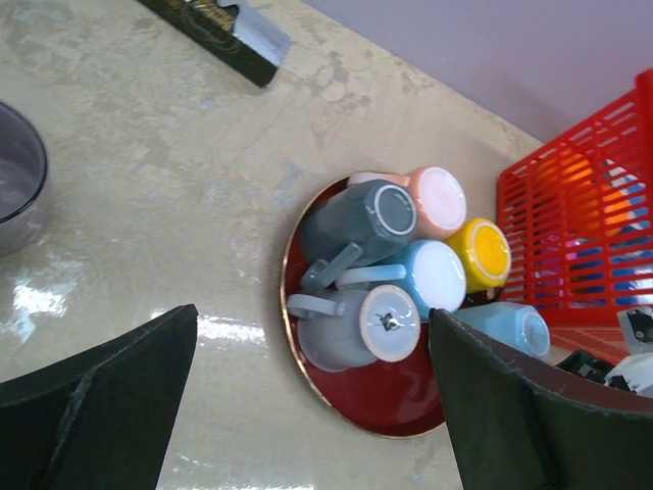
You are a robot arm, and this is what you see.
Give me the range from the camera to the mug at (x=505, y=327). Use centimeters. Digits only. 40.3
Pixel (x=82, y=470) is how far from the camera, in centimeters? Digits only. 7.8
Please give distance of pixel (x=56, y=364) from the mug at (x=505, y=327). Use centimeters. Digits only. 39.8
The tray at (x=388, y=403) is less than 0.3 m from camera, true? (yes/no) No
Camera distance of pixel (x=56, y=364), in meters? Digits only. 0.089
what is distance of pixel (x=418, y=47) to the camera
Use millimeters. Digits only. 578
